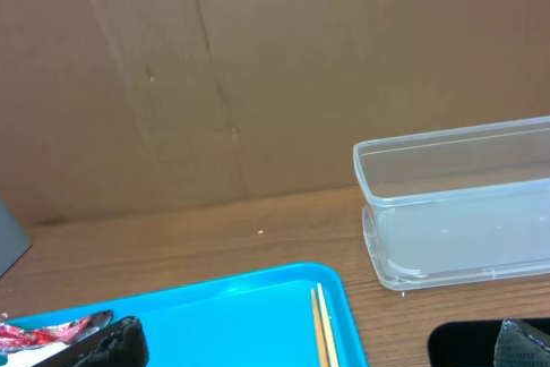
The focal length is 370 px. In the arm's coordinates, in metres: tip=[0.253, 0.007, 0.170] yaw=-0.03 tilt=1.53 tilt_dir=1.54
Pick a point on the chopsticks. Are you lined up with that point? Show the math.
Chopsticks: at (323, 329)
Going straight down, the gripper lands: below the image
Error right in the image ≈ -0.025 m
Error up in the image ≈ 0.184 m
Image right, in the arm's axes = (cos(yaw), sin(yaw)) = (cos(-0.03), sin(-0.03)) = (1.000, -0.030)
Image up, in the arm's axes = (-sin(yaw), cos(yaw)) = (0.030, 1.000)
Move = error right · image right + error up · image up = -0.025 · (1.000, -0.030) + 0.184 · (0.030, 1.000) = (-0.019, 0.185) m
New position = tip + move = (0.253, 0.007) + (-0.019, 0.185) = (0.234, 0.192) m
Distance to move = √((-0.019)² + 0.185²) = 0.186 m
Lined up (within 0.02 m)? 0.186 ≥ 0.02, so no
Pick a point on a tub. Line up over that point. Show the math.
Tub: at (515, 198)
Going straight down, the gripper lands: below the image
Error right in the image ≈ 0.166 m
Error up in the image ≈ 0.232 m
Image right, in the arm's axes = (cos(yaw), sin(yaw)) = (cos(-0.03), sin(-0.03)) = (1.000, -0.030)
Image up, in the arm's axes = (-sin(yaw), cos(yaw)) = (0.030, 1.000)
Move = error right · image right + error up · image up = 0.166 · (1.000, -0.030) + 0.232 · (0.030, 1.000) = (0.173, 0.227) m
New position = tip + move = (0.253, 0.007) + (0.173, 0.227) = (0.426, 0.234) m
Distance to move = √(0.173² + 0.227²) = 0.285 m
Lined up to begin with (within 0.02 m)? 0.285 ≥ 0.02, so no
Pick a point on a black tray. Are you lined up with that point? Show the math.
Black tray: at (470, 351)
Going straight down, the gripper lands: below the image
Error right in the image ≈ 0.091 m
Error up in the image ≈ 0.129 m
Image right, in the arm's axes = (cos(yaw), sin(yaw)) = (cos(-0.03), sin(-0.03)) = (1.000, -0.030)
Image up, in the arm's axes = (-sin(yaw), cos(yaw)) = (0.030, 1.000)
Move = error right · image right + error up · image up = 0.091 · (1.000, -0.030) + 0.129 · (0.030, 1.000) = (0.095, 0.126) m
New position = tip + move = (0.253, 0.007) + (0.095, 0.126) = (0.348, 0.133) m
Distance to move = √(0.095² + 0.126²) = 0.158 m
Lined up (within 0.02 m)? 0.158 ≥ 0.02, so no
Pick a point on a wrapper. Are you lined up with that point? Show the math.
Wrapper: at (22, 334)
Going straight down, the gripper lands: below the image
Error right in the image ≈ -0.331 m
Error up in the image ≈ 0.199 m
Image right, in the arm's axes = (cos(yaw), sin(yaw)) = (cos(-0.03), sin(-0.03)) = (1.000, -0.030)
Image up, in the arm's axes = (-sin(yaw), cos(yaw)) = (0.030, 1.000)
Move = error right · image right + error up · image up = -0.331 · (1.000, -0.030) + 0.199 · (0.030, 1.000) = (-0.325, 0.209) m
New position = tip + move = (0.253, 0.007) + (-0.325, 0.209) = (-0.072, 0.216) m
Distance to move = √((-0.325)² + 0.209²) = 0.386 m
Lined up (within 0.02 m)? 0.386 ≥ 0.02, so no
